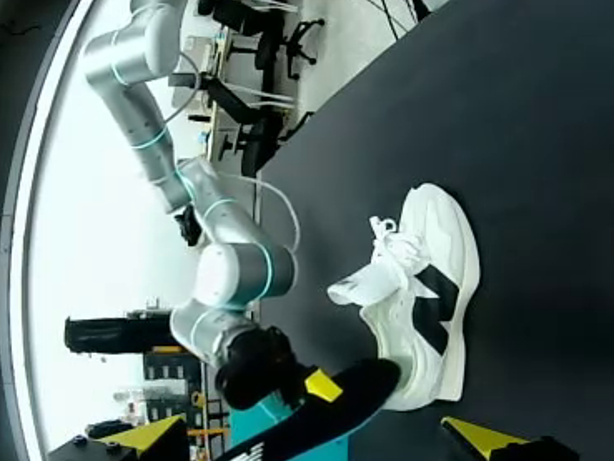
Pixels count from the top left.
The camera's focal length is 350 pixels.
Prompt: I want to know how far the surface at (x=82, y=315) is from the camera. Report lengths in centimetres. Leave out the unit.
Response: 282.6

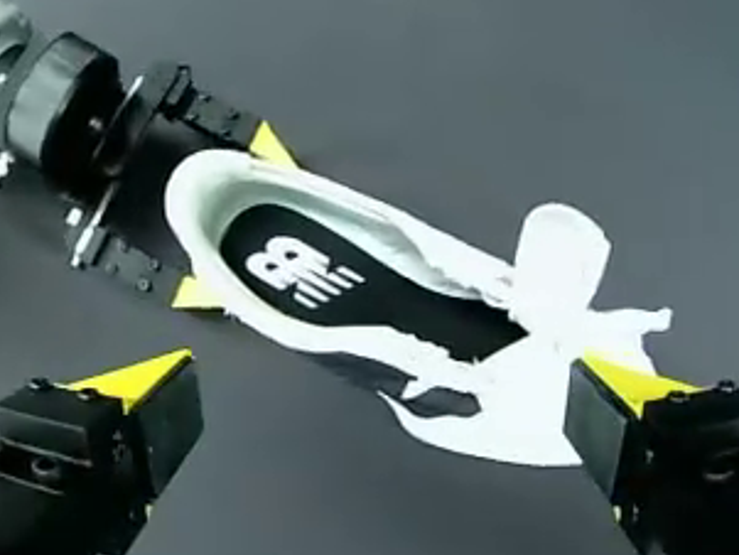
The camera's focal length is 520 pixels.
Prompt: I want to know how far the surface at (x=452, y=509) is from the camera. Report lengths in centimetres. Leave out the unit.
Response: 31.0

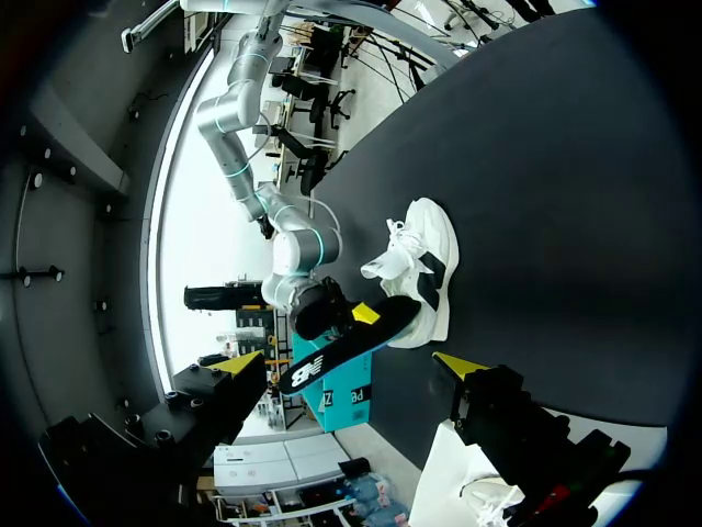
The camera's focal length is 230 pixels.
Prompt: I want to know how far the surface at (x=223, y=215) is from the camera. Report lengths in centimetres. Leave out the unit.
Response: 301.3

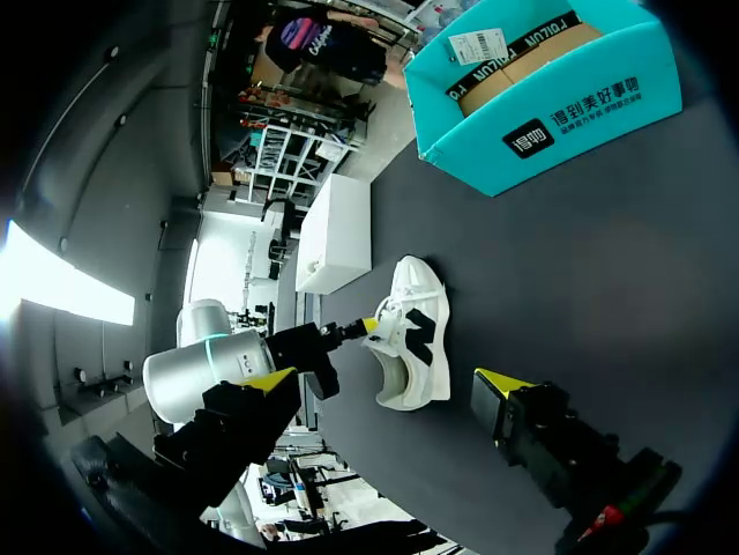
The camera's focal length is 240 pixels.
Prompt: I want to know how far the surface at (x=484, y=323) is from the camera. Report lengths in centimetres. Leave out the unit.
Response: 35.8

